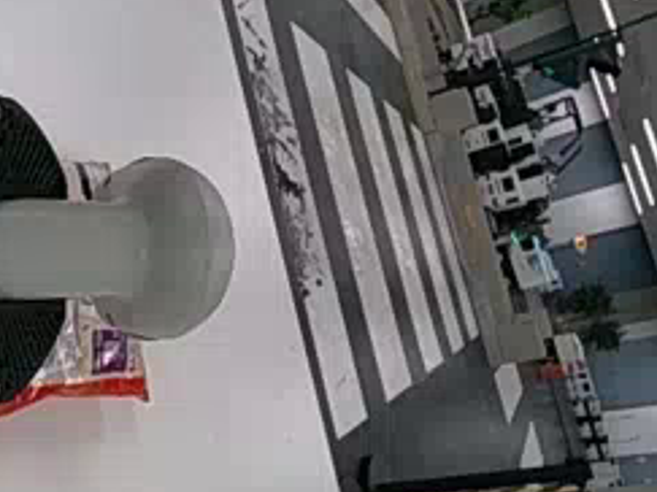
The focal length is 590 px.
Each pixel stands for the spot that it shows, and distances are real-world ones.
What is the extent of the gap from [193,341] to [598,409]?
14405 mm

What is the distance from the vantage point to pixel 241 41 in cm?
272.3

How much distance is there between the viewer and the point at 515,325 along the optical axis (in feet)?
21.70

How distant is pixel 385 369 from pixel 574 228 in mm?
11711

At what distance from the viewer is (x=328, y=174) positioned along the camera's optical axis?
10.925 ft

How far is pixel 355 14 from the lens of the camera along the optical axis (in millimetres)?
5110

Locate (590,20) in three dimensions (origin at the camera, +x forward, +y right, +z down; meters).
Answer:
(11.723, 4.859, -4.252)

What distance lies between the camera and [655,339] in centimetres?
1314.7

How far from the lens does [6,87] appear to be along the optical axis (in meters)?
0.38

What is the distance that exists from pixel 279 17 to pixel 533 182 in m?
7.19

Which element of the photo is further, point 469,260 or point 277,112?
point 469,260

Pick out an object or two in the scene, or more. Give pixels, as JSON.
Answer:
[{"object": "scanner", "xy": [168, 250]}]

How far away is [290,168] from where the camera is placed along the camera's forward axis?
284.0 cm

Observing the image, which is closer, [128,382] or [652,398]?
[128,382]

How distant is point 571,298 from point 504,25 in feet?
21.05

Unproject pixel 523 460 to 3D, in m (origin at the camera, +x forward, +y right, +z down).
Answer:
(6.639, 2.064, 2.321)

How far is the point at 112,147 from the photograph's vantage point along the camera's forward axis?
464mm

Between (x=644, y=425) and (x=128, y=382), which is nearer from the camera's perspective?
(x=128, y=382)
